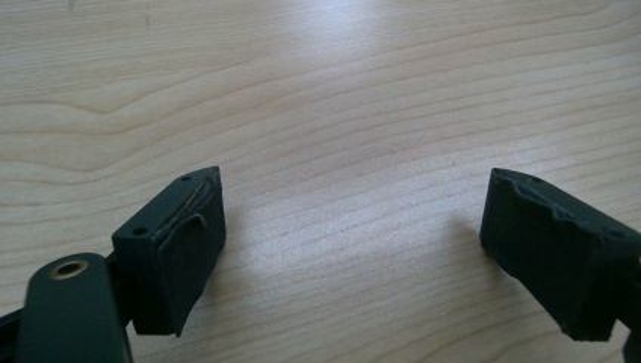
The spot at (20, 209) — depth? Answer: 0.105 m
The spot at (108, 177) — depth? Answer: 0.110 m
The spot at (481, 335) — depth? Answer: 0.088 m
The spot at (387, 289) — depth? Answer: 0.094 m
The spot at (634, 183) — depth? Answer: 0.108 m
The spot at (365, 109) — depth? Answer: 0.122 m
